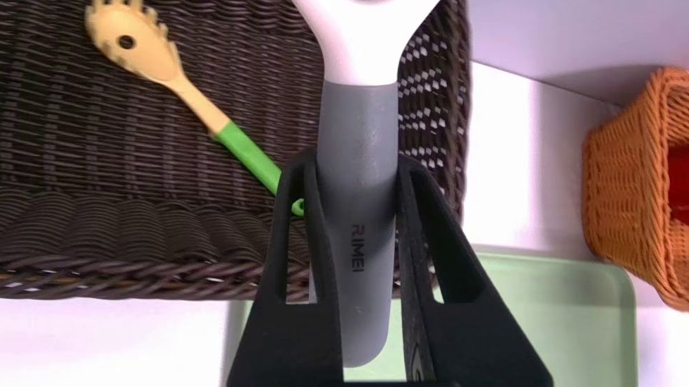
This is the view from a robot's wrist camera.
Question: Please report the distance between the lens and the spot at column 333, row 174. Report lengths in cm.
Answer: 14.4 centimetres

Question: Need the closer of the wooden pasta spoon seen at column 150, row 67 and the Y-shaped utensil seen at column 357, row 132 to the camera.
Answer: the Y-shaped utensil

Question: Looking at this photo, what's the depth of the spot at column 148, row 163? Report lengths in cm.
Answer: 27.2 centimetres

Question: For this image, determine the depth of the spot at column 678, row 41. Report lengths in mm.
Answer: 359 millimetres

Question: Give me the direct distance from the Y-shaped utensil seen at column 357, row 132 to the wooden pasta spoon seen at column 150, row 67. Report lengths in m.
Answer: 0.185 metres

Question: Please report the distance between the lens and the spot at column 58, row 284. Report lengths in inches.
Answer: 6.6 inches

